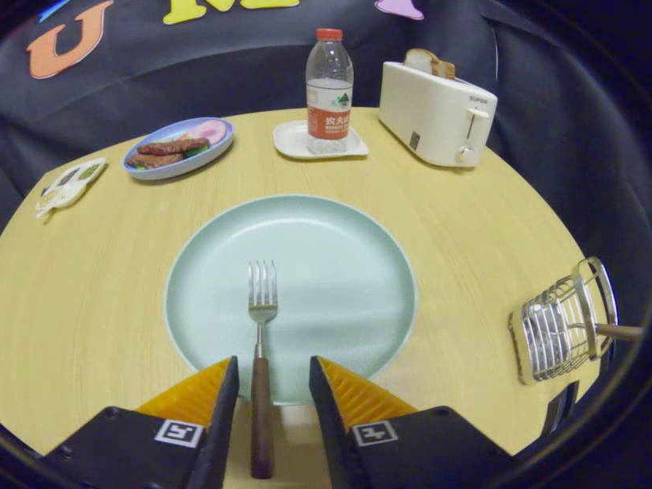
Q1. Which has the lower depth value, the round wooden table located at (x=79, y=309) or the small white dish located at (x=291, y=141)? Reply in plain English.
A1. The round wooden table is nearer the lens.

Q2. Which of the toaster located at (x=438, y=115) and the fork located at (x=262, y=334) is at the greater distance from the camera? Reply in plain English.
A2. That would be the toaster.

Q3. Assess if pixel (x=476, y=194) is at a larger distance from the camera than the large pale green plate located at (x=318, y=238). Yes or no?
A3. yes

Q4. Which object lies further away from the lens, pixel (x=482, y=195) or pixel (x=437, y=329)? Reply in plain English.
A4. It would be pixel (x=482, y=195).

